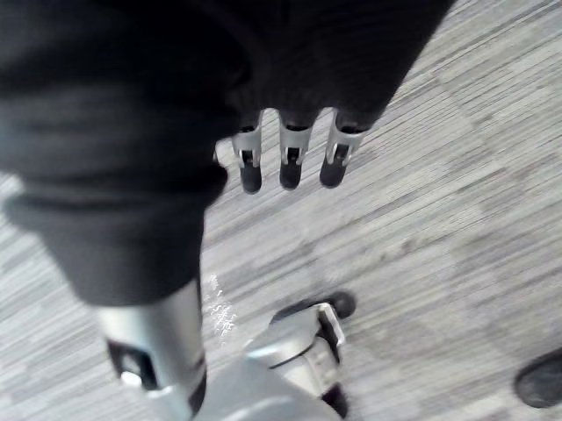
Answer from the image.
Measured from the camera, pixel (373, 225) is 52.3 centimetres away.
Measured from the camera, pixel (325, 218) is 54.5 centimetres away.
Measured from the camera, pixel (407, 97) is 53.8 centimetres away.
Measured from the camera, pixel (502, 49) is 50.7 centimetres away.
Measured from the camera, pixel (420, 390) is 47.7 centimetres away.
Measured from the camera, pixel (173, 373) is 7.2 centimetres away.
